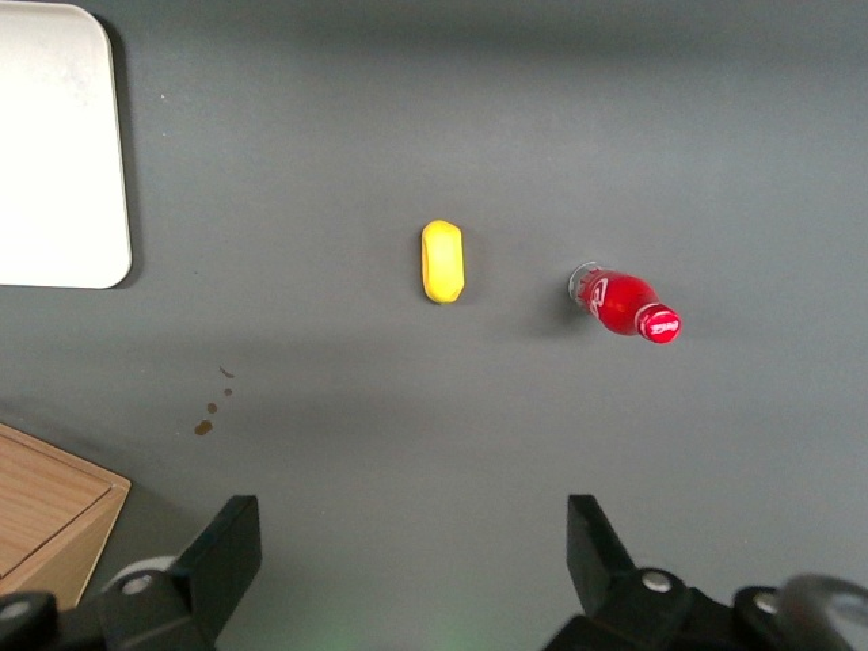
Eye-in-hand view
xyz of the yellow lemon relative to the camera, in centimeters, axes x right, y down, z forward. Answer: (0.5, -6.3, 50.3)
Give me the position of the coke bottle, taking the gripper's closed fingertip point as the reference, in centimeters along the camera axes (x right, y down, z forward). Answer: (15.7, -7.1, 27.1)
